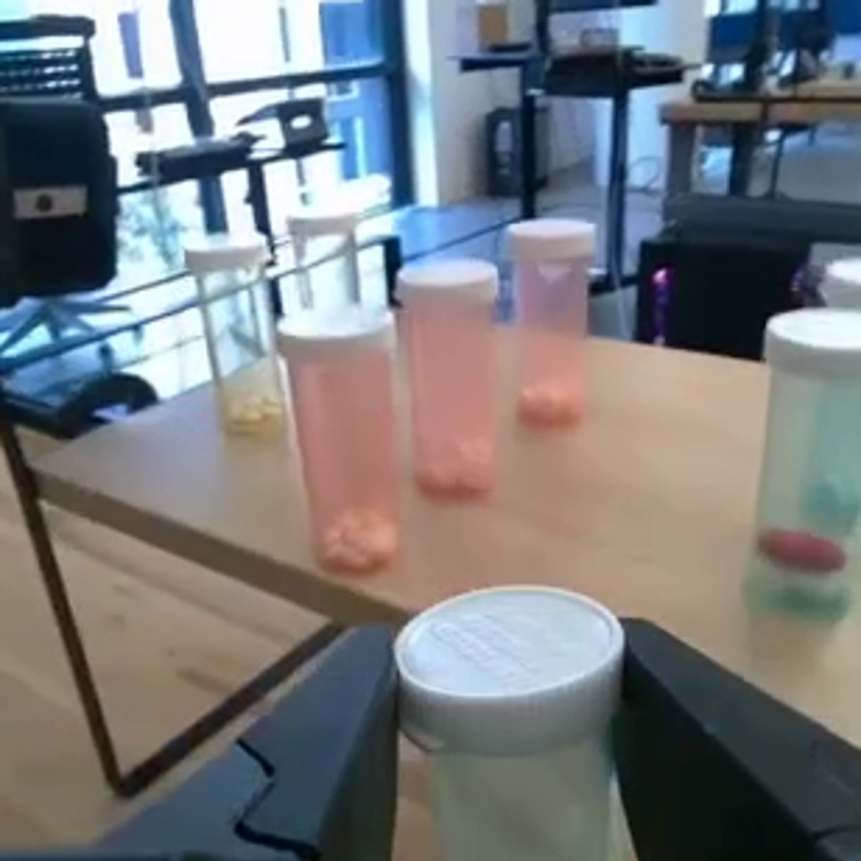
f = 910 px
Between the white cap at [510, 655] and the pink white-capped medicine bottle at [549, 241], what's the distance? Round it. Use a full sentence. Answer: As the crow flies, the white cap at [510, 655] to the pink white-capped medicine bottle at [549, 241] is 20cm.
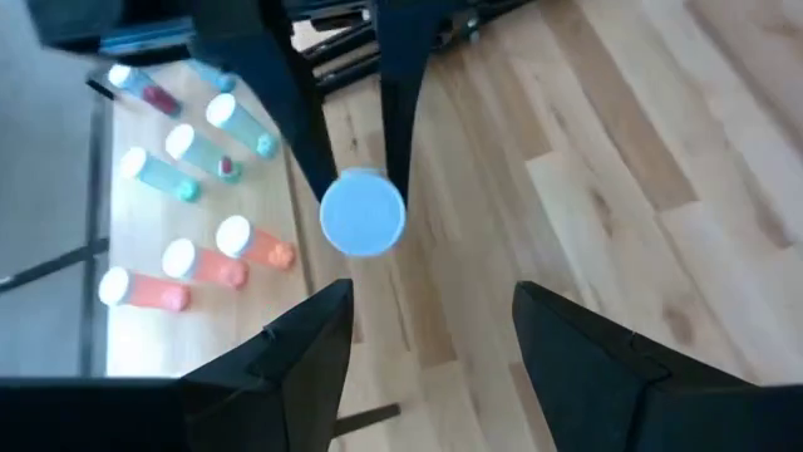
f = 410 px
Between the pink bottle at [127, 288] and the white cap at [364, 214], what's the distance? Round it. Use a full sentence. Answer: As the crow flies, the pink bottle at [127, 288] to the white cap at [364, 214] is 24cm.
